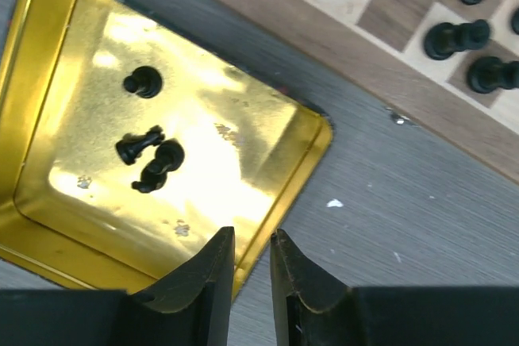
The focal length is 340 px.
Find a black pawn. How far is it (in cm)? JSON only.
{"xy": [451, 39], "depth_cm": 16.7}
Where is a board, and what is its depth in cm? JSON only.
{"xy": [363, 35], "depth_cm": 18.6}
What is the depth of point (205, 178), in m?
0.238
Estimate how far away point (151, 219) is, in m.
0.250
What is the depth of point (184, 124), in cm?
22.7
